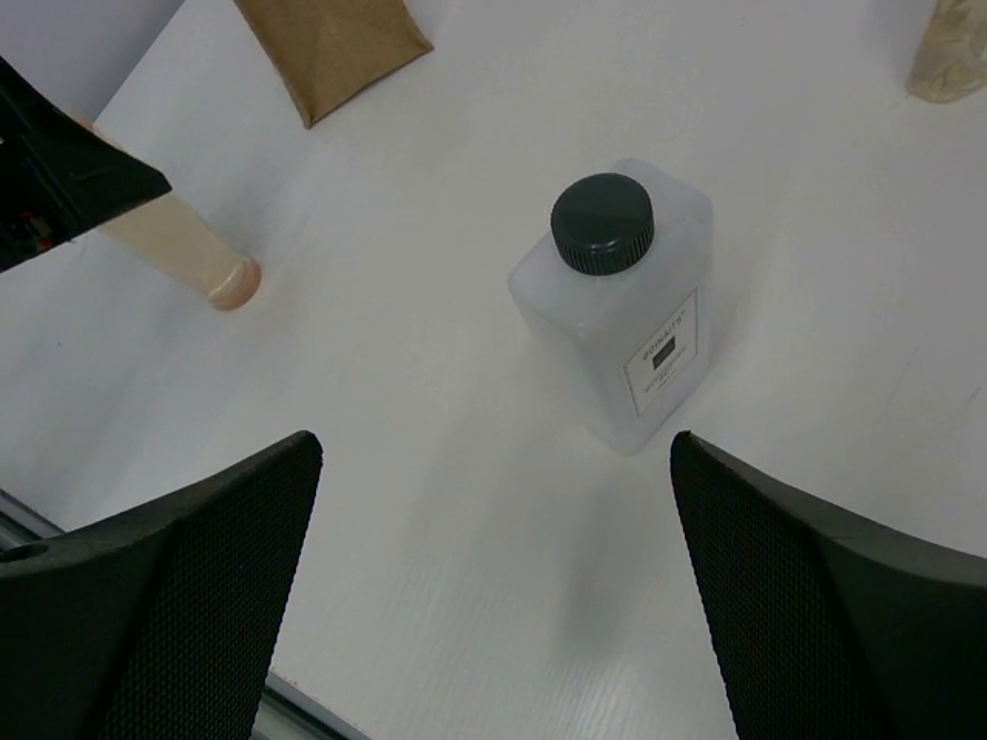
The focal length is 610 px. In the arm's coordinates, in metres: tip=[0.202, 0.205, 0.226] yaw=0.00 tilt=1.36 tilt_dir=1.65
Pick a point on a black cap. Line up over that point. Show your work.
Black cap: at (603, 225)
Where the gripper would land: (621, 567)
Gap right in the image ≈ 0.028 m, ignoring height (the point only appears left of the landing spot because of the viewpoint)
Gap up in the image ≈ 0.086 m
Image right, in the arm's axes = (cos(yaw), sin(yaw)) = (cos(0.00), sin(0.00)) = (1.000, 0.000)
Image up, in the arm's axes = (-sin(yaw), cos(yaw)) = (0.000, 1.000)
Move = gap right × image right + gap up × image up = 0.028 × (1.000, 0.000) + 0.086 × (0.000, 1.000) = (0.028, 0.086) m
Goal = tip + move = (0.202, 0.205) + (0.028, 0.086) = (0.230, 0.291) m
Distance to move = √(0.028² + 0.086²) = 0.090 m
Lined up already (within 0.02 m)? 0.090 ≥ 0.02, so no
